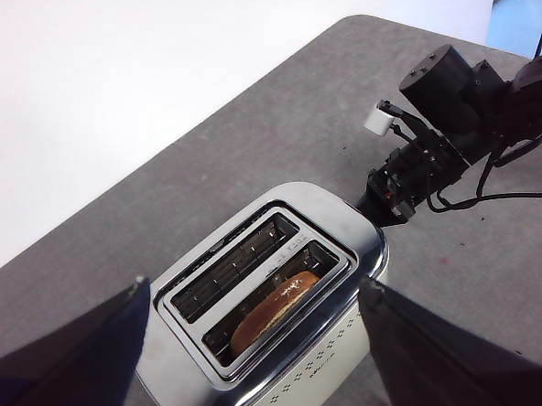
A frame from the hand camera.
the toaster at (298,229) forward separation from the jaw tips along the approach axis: 269mm.
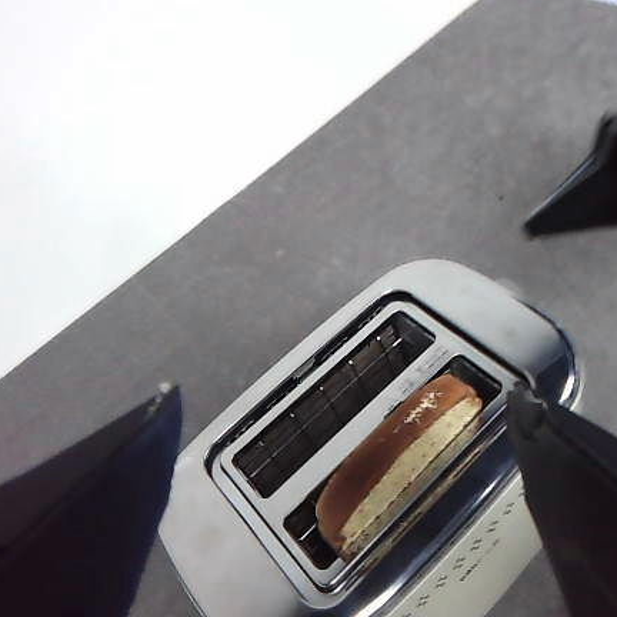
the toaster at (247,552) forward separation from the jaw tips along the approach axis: 157mm.
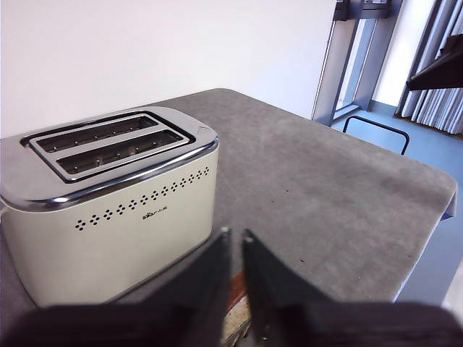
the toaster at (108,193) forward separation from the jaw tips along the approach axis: 174mm.
